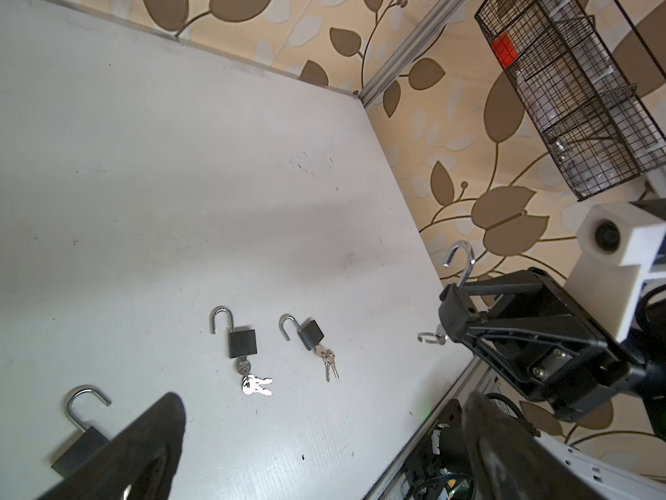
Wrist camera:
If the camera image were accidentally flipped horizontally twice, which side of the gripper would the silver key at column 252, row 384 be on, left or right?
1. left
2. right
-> 1. left
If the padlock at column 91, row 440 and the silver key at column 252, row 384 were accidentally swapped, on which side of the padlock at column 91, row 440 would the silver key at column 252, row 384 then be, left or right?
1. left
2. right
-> 1. left
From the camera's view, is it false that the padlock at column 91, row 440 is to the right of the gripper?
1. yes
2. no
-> 1. yes
